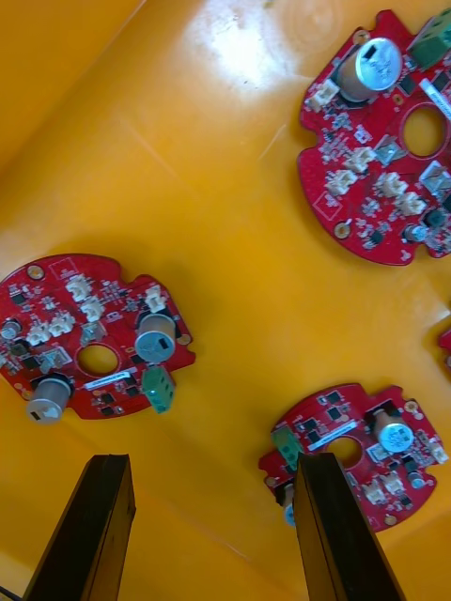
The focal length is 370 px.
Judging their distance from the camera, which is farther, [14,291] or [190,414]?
[190,414]

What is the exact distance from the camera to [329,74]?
132 millimetres

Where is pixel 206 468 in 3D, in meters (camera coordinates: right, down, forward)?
(-0.006, 0.099, 0.206)

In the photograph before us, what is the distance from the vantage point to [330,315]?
0.579 feet

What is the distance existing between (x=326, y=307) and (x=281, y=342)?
2.7 cm

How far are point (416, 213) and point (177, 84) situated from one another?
0.352 feet

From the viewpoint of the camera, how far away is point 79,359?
0.18 meters

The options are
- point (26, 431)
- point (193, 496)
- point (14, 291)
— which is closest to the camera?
point (14, 291)

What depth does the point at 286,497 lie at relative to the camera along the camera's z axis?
0.19 metres

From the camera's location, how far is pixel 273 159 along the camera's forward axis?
152 millimetres

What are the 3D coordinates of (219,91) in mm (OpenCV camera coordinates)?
(1, -78, 144)

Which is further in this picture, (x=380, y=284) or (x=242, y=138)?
(x=380, y=284)

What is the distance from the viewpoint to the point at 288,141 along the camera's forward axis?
0.15 m

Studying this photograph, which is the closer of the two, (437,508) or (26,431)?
(26,431)

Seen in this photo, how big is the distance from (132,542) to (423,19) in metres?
0.26

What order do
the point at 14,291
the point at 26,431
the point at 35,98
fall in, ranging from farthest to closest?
the point at 26,431, the point at 14,291, the point at 35,98

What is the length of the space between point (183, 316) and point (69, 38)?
11.5 centimetres

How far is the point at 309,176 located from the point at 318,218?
0.054ft

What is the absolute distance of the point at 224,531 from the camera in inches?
8.80

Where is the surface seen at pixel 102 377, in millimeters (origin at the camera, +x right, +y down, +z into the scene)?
(-55, 42, 179)

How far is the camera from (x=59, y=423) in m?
0.19

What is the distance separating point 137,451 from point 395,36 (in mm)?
222

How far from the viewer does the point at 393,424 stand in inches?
6.77
